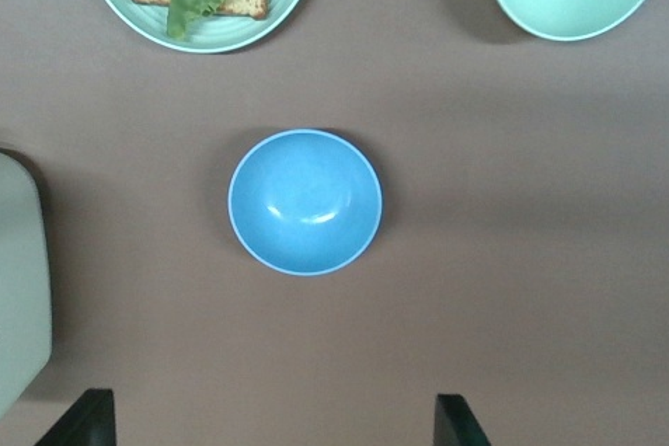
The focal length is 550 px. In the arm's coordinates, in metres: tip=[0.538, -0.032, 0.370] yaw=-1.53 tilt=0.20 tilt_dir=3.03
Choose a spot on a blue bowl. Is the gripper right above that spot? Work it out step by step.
Blue bowl: at (303, 201)
Where the gripper would land: (310, 176)
Offset right in the picture ≈ -0.007 m
Offset up in the picture ≈ -0.024 m
Picture right, in the arm's axes = (cos(yaw), sin(yaw)) = (cos(-1.53), sin(-1.53)) = (0.041, -0.999)
Picture up, in the arm's axes = (-sin(yaw), cos(yaw)) = (0.999, 0.041)
Move = offset right · picture right + offset up · picture up = -0.007 · (0.041, -0.999) + (-0.024) · (0.999, 0.041) = (-0.024, 0.006) m
Goal = tip + move = (0.538, -0.032) + (-0.024, 0.006) = (0.514, -0.026) m
Length of the move = √((-0.024)² + 0.006²) = 0.025 m
Lined up (within 0.02 m)? 0.025 ≥ 0.02, so no
